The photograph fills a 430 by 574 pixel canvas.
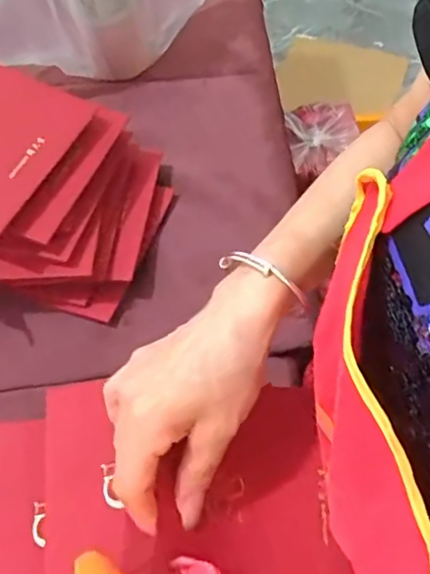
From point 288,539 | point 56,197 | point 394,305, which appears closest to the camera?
point 394,305

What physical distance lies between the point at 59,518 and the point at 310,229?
0.26 m

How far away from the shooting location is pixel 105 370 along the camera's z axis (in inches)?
18.63

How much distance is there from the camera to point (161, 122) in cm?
57.0

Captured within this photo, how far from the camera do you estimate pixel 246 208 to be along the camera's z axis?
523 mm

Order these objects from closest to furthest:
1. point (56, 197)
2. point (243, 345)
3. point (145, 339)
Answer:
point (243, 345), point (56, 197), point (145, 339)

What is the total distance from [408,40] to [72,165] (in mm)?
1856

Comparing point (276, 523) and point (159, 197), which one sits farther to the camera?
point (159, 197)

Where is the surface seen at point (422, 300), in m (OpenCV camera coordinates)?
(0.073, 0.005, 0.193)

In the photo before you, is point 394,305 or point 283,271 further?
point 283,271

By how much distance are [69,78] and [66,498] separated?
0.42 meters

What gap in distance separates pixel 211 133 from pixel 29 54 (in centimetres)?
20.4

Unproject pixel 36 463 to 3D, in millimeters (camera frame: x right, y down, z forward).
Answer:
(-127, 124, 430)

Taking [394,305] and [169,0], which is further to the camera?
[169,0]

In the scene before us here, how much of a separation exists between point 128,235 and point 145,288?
48mm

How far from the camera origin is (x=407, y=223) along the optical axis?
0.651 feet

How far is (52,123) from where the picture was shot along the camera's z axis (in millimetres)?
438

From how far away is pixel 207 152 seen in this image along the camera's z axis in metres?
0.55

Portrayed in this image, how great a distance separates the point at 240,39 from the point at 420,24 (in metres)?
0.37

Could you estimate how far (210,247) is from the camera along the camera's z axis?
0.51 metres

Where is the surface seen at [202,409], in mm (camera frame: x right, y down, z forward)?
(-6, 60, 287)

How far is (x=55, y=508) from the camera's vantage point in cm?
40.8

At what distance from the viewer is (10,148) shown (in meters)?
0.43
